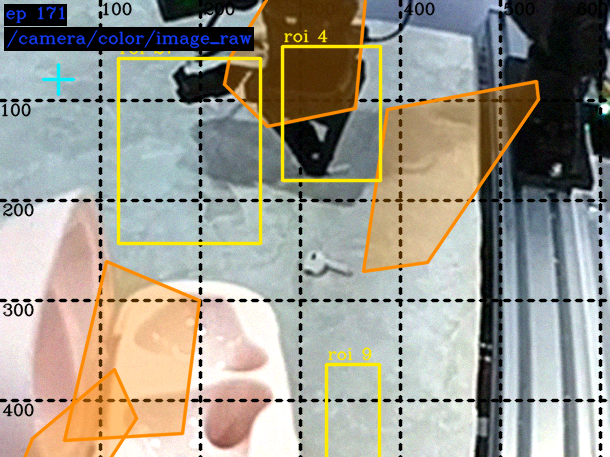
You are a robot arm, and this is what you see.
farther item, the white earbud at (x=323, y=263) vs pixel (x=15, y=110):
pixel (x=15, y=110)
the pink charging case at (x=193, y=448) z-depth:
8.2 cm
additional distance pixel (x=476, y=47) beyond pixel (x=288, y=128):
21.9 cm
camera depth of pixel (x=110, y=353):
8.9 cm
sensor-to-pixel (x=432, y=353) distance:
49.1 cm
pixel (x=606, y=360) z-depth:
49.5 cm
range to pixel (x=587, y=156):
64.9 cm
